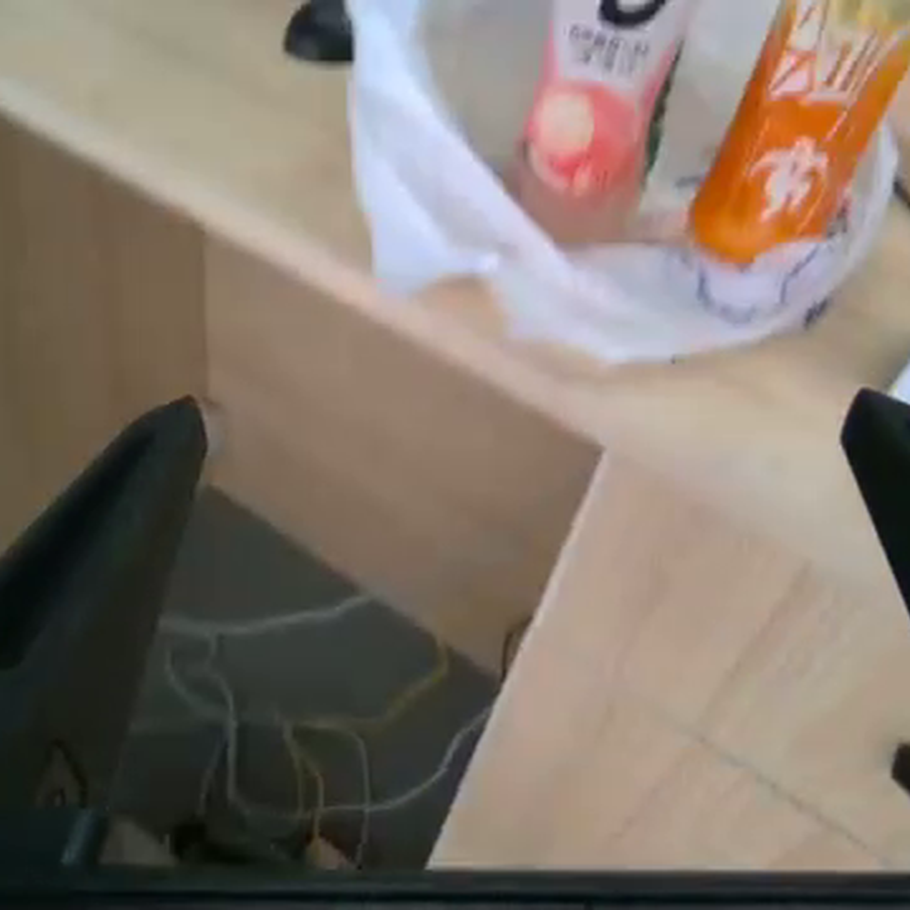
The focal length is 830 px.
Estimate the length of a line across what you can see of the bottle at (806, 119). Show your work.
Real size ≈ 6.1 cm
Endpoints: (746, 90), (864, 148)
Apparent size = sqrt((864 - 746)^2 + (148 - 90)^2) = 131 px
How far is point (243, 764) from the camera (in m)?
1.162
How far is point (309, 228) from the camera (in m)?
0.373
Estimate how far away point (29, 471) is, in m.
1.175
